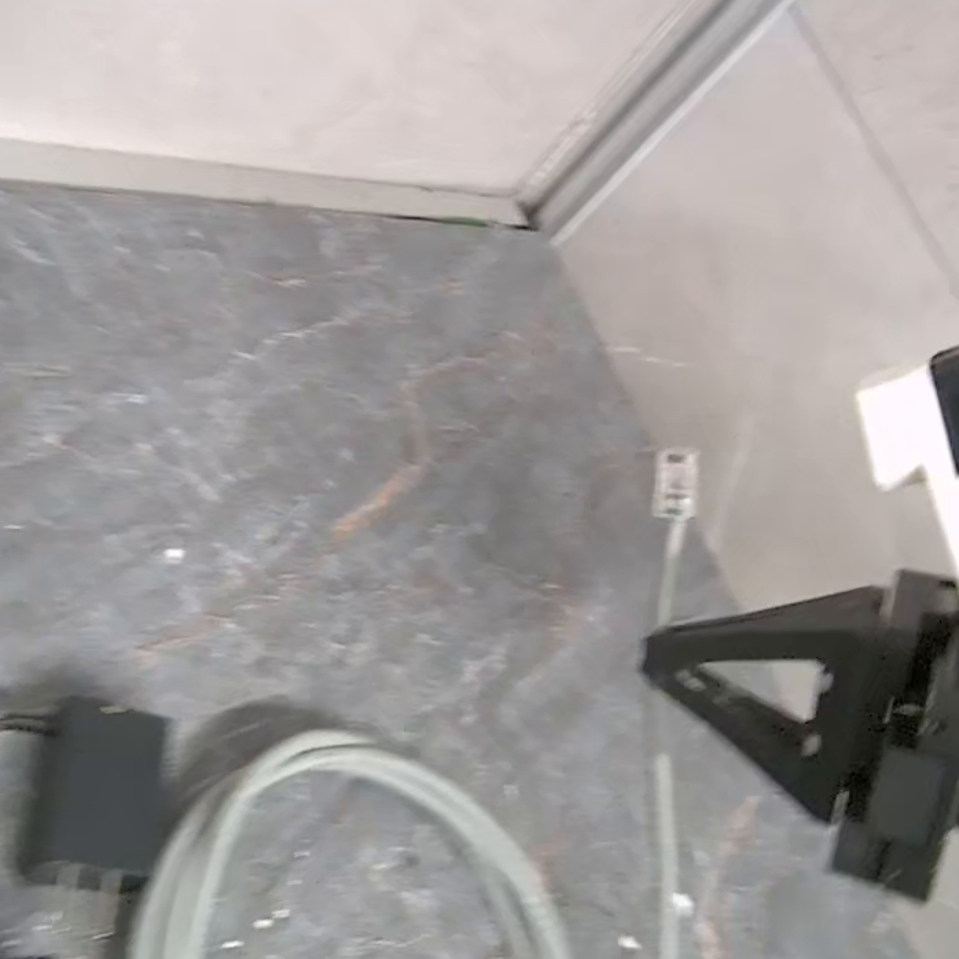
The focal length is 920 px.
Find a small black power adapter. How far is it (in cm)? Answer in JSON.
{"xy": [95, 815], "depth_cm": 28.0}
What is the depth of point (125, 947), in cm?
28.9
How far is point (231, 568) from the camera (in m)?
0.370
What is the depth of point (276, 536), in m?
0.389
